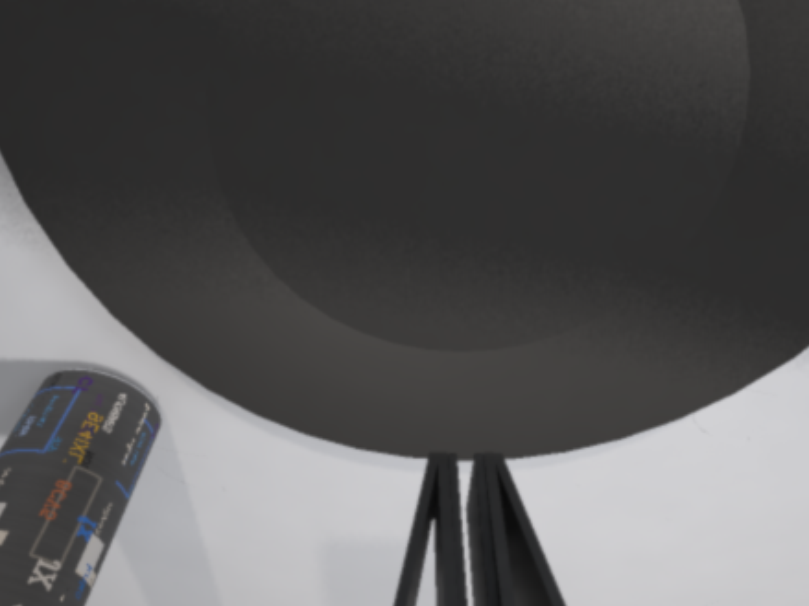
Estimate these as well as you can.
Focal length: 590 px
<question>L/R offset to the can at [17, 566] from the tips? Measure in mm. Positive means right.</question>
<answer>-138</answer>
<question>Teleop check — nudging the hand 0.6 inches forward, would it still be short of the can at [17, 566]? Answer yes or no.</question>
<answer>Yes.</answer>
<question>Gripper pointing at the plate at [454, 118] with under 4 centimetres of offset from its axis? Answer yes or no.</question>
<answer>Yes.</answer>
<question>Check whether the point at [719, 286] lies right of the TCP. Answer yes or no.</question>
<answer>Yes.</answer>
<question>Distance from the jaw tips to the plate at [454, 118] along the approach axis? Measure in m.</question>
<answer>0.107</answer>
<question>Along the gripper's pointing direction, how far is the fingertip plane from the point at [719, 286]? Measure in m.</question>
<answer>0.099</answer>
